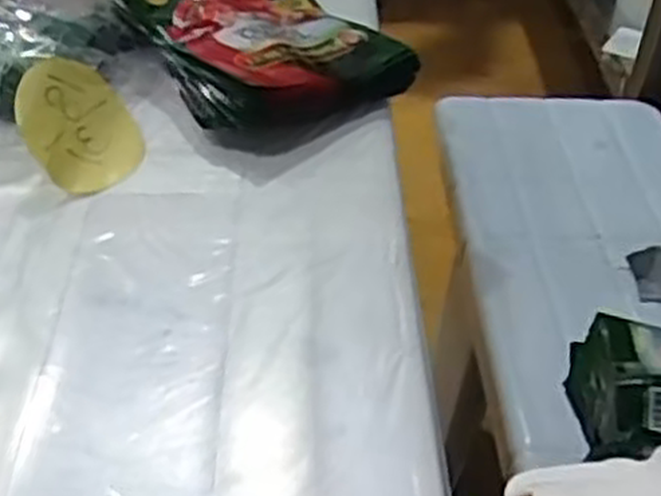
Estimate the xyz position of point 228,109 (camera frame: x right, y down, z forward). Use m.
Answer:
(-0.069, -0.093, 0.600)

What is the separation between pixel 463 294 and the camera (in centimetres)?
105.8

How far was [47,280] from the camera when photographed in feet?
1.704

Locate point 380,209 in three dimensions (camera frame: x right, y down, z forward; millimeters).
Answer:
(30, -24, 578)

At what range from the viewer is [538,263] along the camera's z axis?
93.8 centimetres

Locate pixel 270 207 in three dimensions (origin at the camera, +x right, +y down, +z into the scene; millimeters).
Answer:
(-39, -26, 575)

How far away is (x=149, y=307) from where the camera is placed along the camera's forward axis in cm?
50.1

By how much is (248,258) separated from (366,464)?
6.34 inches

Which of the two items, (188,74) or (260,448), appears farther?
(188,74)

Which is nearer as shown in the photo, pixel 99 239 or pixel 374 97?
pixel 99 239

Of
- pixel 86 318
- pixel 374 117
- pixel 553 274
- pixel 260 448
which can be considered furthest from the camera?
pixel 553 274

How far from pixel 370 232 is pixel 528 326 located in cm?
33.9

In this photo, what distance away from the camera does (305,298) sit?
20.31 inches

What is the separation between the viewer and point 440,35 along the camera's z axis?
89.17 inches

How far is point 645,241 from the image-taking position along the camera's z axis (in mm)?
981

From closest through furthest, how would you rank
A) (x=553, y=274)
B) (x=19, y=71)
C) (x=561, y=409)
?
1. (x=19, y=71)
2. (x=561, y=409)
3. (x=553, y=274)

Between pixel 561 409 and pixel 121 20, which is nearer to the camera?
pixel 121 20

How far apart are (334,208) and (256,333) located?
118 mm

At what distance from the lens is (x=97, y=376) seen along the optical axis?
462mm

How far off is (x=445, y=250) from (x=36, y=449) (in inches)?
50.55

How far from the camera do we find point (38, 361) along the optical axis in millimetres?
468

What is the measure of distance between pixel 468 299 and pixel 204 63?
0.513 meters
